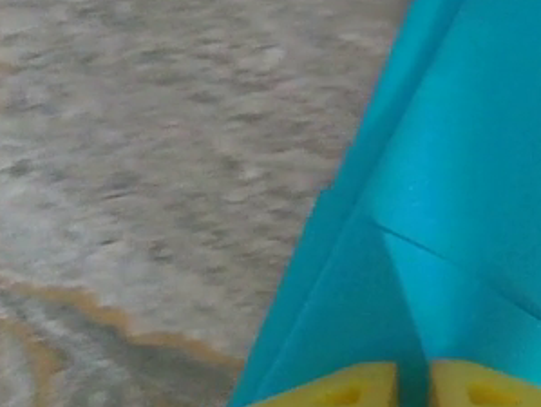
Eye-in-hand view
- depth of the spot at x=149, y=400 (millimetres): 108
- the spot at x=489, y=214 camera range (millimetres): 82
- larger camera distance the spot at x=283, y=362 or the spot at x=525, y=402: spot at x=283, y=362
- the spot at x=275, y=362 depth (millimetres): 99
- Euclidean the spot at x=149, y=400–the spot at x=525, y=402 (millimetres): 56
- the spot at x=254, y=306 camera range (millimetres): 99
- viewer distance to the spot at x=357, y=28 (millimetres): 85
